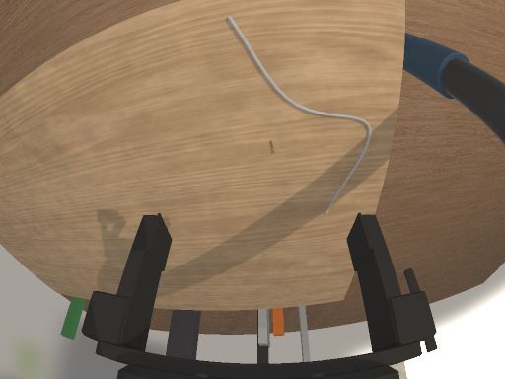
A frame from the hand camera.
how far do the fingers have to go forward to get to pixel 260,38 Roughly 294 millimeters.
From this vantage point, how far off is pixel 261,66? Roughly 324 millimeters.
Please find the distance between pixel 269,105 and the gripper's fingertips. Roughly 299 millimeters.
